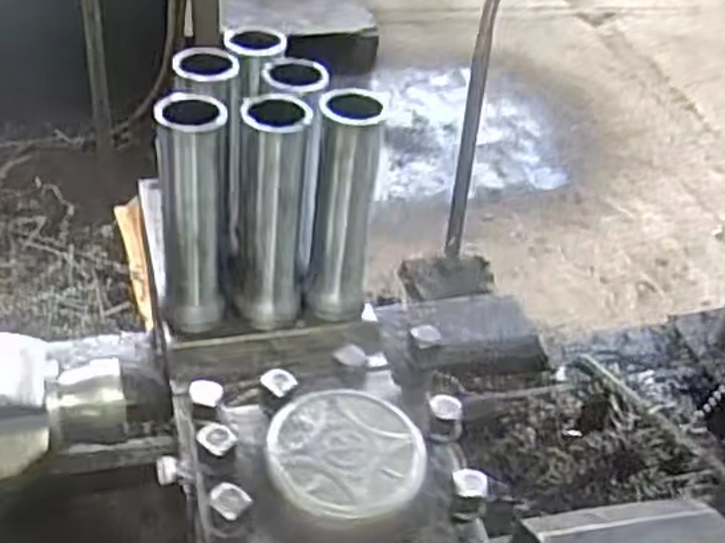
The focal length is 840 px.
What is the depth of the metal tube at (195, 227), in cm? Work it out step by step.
Edge pixels: (190, 94), (190, 335)
Actual span ≈ 18.9 cm
Span in pixels = 335 - 94 = 241 px
Depth = focal length × actual span / span in pixels = 840 × 18.9 / 241 = 65.9 cm
